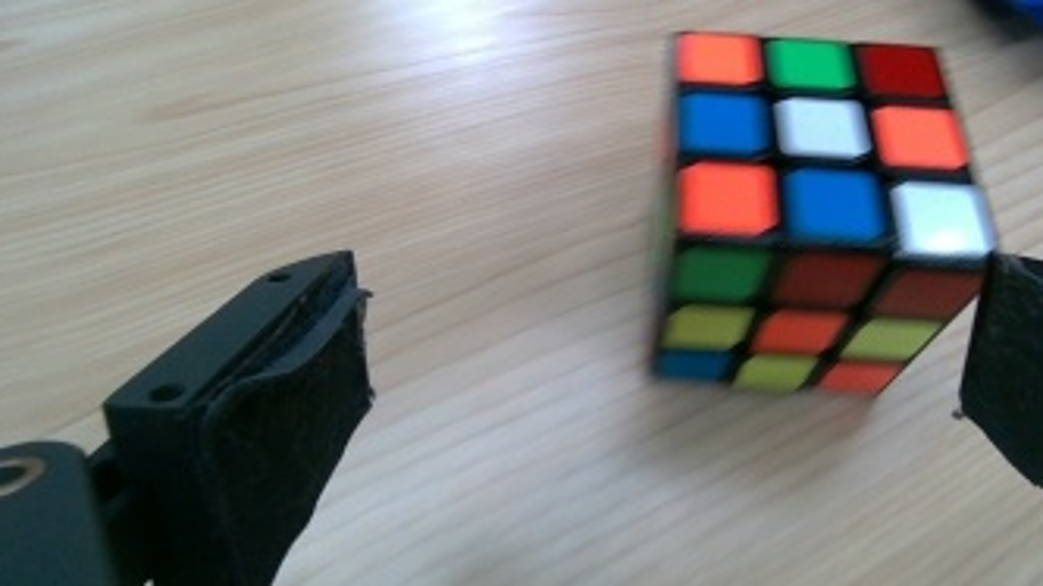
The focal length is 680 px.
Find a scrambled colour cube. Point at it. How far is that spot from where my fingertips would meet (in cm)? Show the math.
Where the fingertips would meet: at (656, 311), depth ≈ 11.2 cm
Scrambled colour cube: at (815, 211), depth ≈ 10.7 cm
Forward = object depth − fingertip depth = 10.7 − 11.2 = -0.5 cm
Right of the fingertips ≈ 2.5 cm
Down from the fingertips ≈ -1.6 cm
Total distance = √(forward² + right² + down²) = √((-0.5)² + 2.5² + (-1.6)²) = 3.0 cm
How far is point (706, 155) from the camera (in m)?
0.110
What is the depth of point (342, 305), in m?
0.086
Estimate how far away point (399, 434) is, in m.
0.152
